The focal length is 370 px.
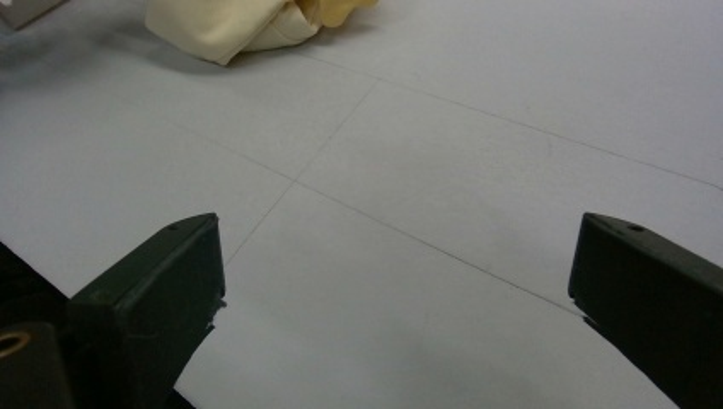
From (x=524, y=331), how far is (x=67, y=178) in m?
0.267

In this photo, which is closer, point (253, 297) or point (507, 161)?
point (253, 297)

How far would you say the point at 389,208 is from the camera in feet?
0.628

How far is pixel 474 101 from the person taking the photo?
0.225 m

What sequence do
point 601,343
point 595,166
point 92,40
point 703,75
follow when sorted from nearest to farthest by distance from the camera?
point 601,343 < point 595,166 < point 703,75 < point 92,40

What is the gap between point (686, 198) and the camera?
17.7 cm

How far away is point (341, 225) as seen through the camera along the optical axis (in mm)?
189

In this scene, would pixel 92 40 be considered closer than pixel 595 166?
No

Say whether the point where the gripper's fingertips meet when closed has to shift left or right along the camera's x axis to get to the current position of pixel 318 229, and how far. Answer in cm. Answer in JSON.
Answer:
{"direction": "left", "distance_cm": 3.1}

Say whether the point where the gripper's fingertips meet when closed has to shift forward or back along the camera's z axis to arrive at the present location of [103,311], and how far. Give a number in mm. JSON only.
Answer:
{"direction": "back", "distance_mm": 59}

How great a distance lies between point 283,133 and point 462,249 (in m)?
0.126

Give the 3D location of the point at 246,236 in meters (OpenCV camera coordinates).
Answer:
(-0.059, 0.017, 0.192)

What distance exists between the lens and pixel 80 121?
0.252m

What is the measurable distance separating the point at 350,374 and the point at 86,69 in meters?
0.301

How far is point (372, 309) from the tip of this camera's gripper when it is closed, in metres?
0.066

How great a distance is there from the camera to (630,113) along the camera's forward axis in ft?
0.683

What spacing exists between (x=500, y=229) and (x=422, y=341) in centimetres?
6.6

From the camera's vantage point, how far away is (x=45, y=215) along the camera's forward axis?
21.2cm

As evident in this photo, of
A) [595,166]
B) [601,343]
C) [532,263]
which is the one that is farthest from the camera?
[595,166]

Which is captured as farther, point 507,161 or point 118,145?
point 118,145

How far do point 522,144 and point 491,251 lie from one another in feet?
0.228

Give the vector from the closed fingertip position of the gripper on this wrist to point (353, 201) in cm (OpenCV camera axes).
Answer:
(-1.3, -0.8, 8.3)

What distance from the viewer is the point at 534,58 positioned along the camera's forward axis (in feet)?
0.788

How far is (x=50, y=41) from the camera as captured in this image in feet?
1.008

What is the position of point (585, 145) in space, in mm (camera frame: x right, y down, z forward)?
(122, -32, 200)

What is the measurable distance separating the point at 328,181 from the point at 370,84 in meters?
0.080

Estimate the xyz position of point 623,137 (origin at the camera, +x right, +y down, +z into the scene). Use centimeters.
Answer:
(14.3, -3.6, 20.0)
